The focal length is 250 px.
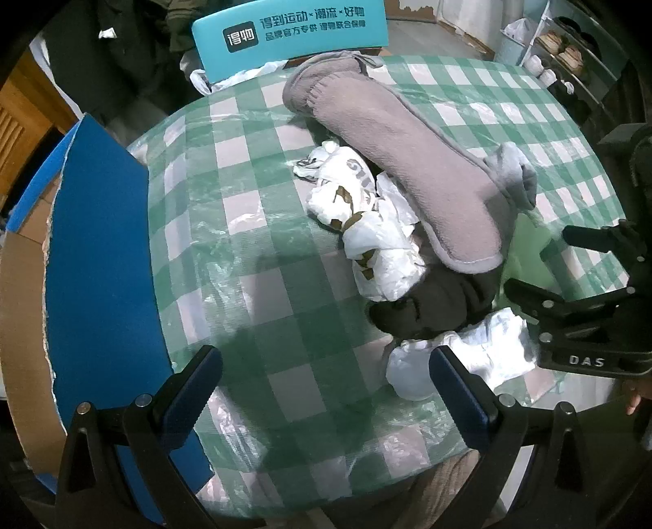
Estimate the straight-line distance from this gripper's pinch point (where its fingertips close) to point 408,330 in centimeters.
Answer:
4.8

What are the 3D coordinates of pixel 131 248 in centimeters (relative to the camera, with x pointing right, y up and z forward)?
(-15.5, 2.0, 15.6)

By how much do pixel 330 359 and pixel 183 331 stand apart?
0.107 m

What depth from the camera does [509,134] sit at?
207 mm

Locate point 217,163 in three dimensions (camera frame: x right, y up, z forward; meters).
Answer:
(-0.094, 0.098, 0.190)

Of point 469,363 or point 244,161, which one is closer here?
point 469,363

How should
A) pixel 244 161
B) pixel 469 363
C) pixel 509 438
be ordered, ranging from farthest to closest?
pixel 244 161 > pixel 469 363 > pixel 509 438

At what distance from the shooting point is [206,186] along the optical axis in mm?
183

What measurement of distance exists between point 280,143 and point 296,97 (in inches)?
1.97

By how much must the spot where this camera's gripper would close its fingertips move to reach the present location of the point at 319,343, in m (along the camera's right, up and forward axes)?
(-0.003, -0.011, 0.029)

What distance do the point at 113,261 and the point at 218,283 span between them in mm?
84

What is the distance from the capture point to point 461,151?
163mm

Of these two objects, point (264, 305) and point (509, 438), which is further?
point (264, 305)

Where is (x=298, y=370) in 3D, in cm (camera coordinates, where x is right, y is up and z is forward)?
(-1.7, -6.2, 15.3)

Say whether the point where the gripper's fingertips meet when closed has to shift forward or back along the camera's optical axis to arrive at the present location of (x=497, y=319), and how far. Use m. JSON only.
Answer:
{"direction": "back", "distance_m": 0.019}

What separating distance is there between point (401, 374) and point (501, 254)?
9.8 centimetres

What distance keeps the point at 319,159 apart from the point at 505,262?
15.1cm

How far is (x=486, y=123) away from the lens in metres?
0.210

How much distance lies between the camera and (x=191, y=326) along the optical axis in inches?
6.17

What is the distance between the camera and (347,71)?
15.0 centimetres

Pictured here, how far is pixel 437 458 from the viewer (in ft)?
0.399

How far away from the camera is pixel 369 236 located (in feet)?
0.444

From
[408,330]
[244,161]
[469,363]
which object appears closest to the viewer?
[469,363]

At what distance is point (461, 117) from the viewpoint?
8.32 inches

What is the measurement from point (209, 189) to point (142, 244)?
0.077 meters

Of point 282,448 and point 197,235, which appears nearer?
point 282,448

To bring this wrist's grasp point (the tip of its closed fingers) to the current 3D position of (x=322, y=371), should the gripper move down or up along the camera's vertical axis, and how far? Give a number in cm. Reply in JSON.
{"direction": "down", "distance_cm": 2.9}
